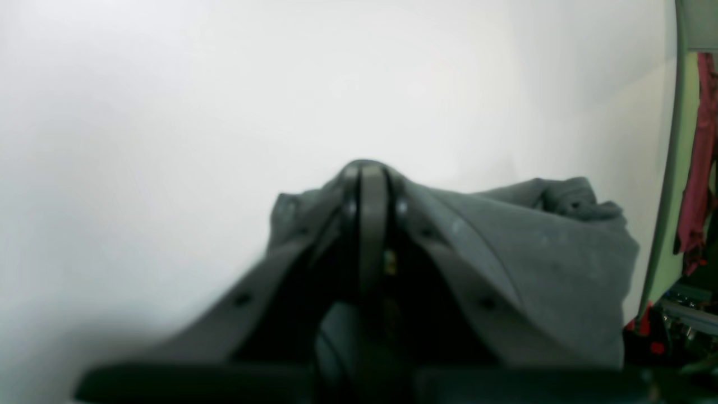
What is the depth value of the spot at <546, 349> in inches? Reply in plain English.
Answer:
2.2 inches or so.
Tell me if the spot at <470, 382> is nearer to the camera than 0.8 inches.
Answer:
No
I'd like the distance from the camera to the spot at <465, 288>. Use inches. Reply in plain English.
Answer:
About 2.7 inches from the camera.
